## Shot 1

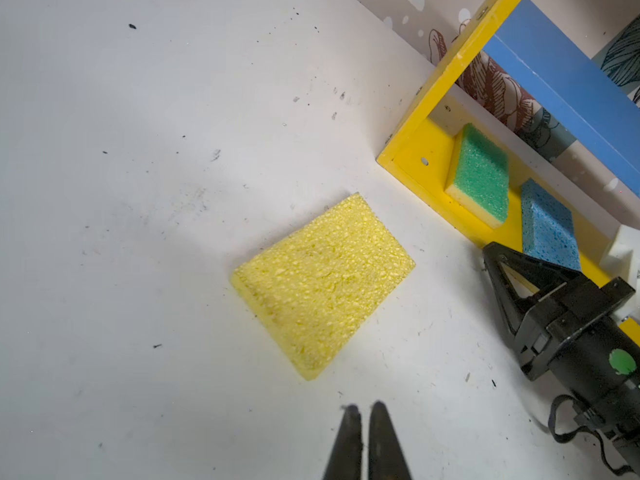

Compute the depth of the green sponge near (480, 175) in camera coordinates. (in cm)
33.3 centimeters
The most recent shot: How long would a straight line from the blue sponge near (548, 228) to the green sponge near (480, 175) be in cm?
11.0 centimeters
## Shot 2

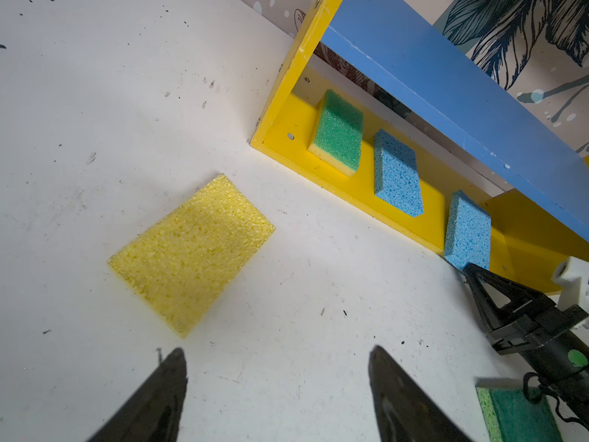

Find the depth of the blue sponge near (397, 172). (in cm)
37.7 centimeters
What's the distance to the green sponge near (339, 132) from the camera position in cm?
34.0 centimeters
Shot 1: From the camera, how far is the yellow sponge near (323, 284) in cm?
21.9 centimeters
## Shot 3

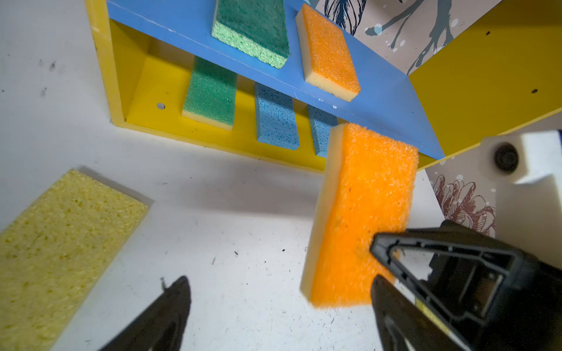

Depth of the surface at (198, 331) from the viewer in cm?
20.2 centimeters
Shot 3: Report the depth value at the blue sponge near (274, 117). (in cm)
34.5 centimeters
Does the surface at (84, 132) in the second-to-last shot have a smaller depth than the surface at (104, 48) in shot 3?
no
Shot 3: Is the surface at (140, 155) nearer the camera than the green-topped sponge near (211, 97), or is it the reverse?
the surface at (140, 155)
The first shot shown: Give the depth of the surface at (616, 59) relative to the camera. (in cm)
42.1 centimeters
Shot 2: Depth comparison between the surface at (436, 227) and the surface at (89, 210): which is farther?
the surface at (436, 227)
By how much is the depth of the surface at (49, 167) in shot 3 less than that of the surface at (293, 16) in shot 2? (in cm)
26.1 centimeters
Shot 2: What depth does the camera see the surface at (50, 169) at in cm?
18.2 centimeters
